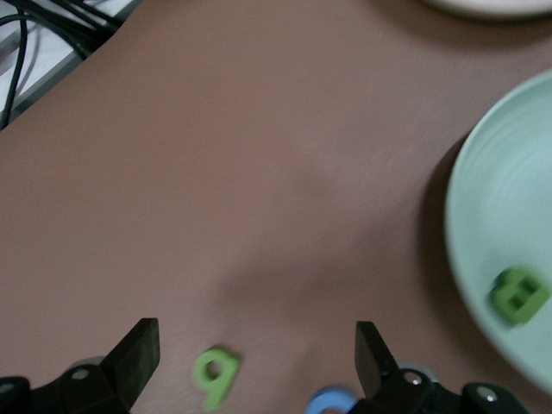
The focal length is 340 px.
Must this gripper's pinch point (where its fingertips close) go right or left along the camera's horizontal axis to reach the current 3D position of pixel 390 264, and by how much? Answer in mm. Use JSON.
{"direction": "right", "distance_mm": 83}

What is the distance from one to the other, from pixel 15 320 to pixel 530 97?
0.37 m

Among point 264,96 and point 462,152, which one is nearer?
point 462,152

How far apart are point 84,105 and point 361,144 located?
8.25 inches

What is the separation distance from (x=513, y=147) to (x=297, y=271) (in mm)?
163

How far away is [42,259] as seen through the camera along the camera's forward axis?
233mm

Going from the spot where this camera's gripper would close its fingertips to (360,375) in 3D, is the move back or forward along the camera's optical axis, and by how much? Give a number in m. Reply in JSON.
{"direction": "back", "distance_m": 0.025}

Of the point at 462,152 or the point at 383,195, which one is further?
the point at 383,195

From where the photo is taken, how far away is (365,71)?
244mm

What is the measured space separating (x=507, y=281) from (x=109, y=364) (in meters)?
0.22

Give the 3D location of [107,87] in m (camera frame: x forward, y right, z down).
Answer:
(0.254, -0.131, -0.094)

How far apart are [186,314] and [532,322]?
215 millimetres

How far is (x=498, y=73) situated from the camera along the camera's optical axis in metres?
0.24

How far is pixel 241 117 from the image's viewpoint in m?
0.24

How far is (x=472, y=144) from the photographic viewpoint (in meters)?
0.21

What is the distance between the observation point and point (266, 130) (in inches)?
9.44

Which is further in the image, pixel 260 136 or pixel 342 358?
pixel 260 136

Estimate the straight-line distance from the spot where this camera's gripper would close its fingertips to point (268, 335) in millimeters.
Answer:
54

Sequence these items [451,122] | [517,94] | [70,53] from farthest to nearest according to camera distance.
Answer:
1. [70,53]
2. [451,122]
3. [517,94]

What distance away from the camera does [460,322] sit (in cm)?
20.8

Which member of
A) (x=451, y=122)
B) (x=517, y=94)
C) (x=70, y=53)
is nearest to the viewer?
(x=517, y=94)

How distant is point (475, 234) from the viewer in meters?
0.21

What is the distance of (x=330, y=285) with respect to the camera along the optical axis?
0.22 meters

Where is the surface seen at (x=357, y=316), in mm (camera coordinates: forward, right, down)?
(213, 50, 67)

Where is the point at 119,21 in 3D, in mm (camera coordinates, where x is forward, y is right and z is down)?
(267, -129, -152)

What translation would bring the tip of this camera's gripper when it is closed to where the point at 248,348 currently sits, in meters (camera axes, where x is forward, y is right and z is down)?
(0.050, -0.009, 0.026)

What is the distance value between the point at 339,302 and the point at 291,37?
19.6 centimetres
